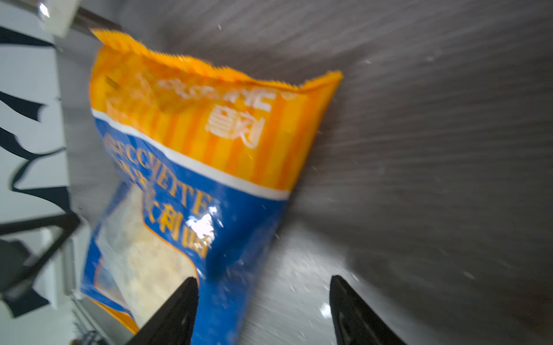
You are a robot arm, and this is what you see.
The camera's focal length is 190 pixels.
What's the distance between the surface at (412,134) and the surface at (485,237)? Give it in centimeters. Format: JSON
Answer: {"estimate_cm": 4.6}
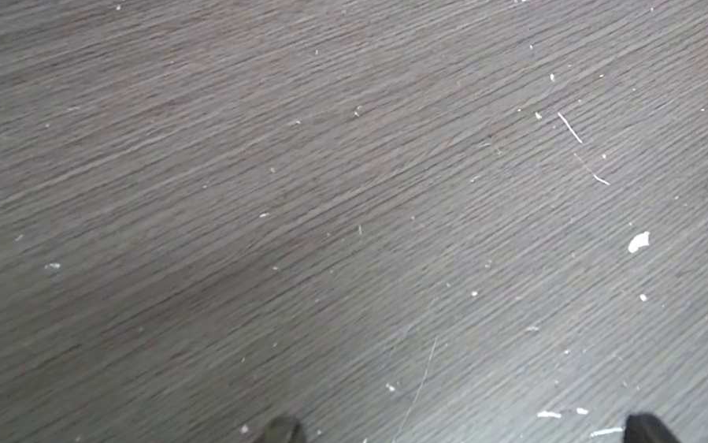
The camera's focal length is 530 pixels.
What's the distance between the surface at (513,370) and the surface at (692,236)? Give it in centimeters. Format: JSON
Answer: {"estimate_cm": 10.3}
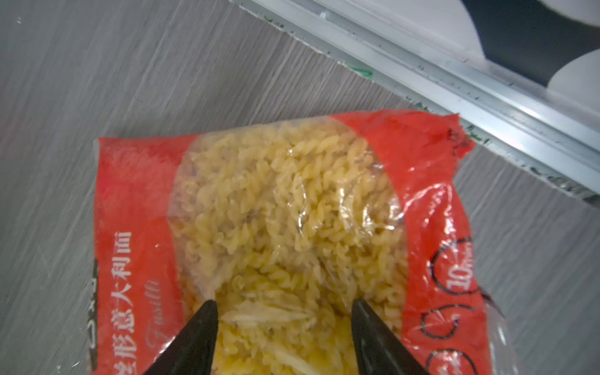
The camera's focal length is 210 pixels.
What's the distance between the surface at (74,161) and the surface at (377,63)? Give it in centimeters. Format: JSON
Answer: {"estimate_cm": 23.6}
